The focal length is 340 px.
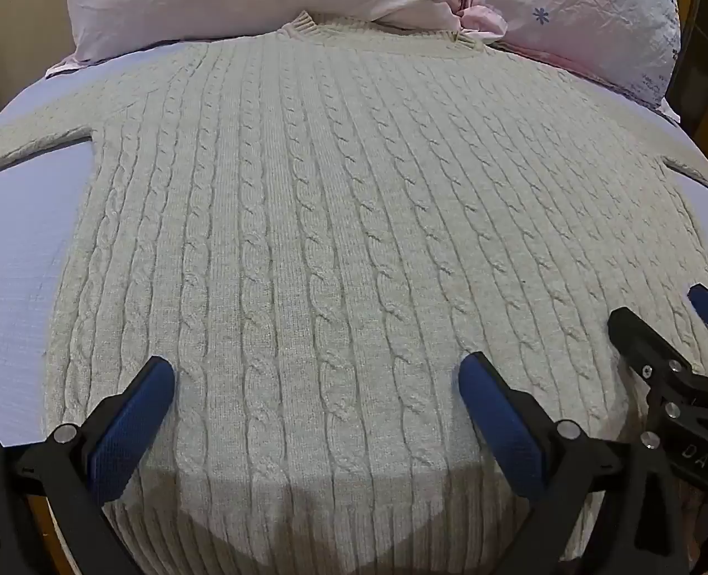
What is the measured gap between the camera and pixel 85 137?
168 millimetres

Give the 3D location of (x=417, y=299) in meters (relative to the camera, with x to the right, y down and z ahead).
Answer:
(0.022, 0.004, 0.118)

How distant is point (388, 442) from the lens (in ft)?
0.302

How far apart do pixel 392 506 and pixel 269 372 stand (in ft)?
0.180

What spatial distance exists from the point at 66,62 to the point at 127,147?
1.082 feet

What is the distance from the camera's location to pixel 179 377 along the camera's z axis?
0.313ft

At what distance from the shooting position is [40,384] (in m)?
0.084

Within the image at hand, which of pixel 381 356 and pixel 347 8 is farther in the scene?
pixel 347 8

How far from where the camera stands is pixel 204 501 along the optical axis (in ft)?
0.251

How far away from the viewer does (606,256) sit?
0.453ft

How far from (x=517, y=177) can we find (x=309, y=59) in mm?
177

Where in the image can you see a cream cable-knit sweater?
[319,235]

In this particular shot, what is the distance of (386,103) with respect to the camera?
187 mm

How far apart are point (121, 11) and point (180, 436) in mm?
418

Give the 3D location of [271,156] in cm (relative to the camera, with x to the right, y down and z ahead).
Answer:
(-3.9, -6.3, 15.3)

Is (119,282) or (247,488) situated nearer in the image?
(247,488)

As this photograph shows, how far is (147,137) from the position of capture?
0.160 meters

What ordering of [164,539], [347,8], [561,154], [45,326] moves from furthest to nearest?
[347,8] > [561,154] > [45,326] > [164,539]
